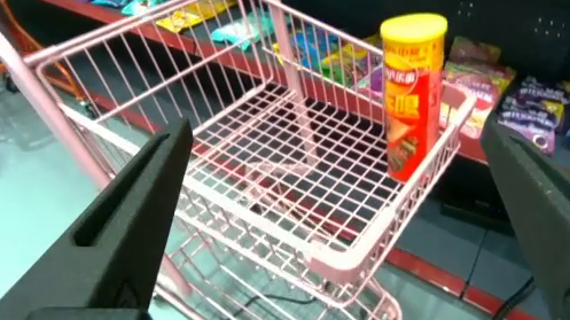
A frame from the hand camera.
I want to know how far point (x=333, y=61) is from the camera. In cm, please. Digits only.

86.1

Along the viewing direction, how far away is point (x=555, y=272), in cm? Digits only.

8.5

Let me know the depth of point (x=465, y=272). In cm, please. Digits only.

93.1

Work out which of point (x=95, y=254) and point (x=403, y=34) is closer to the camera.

point (x=95, y=254)

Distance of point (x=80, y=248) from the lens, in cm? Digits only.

8.1

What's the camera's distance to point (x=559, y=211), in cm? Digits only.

8.2

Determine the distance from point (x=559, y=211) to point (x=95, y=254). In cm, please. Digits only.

10.3

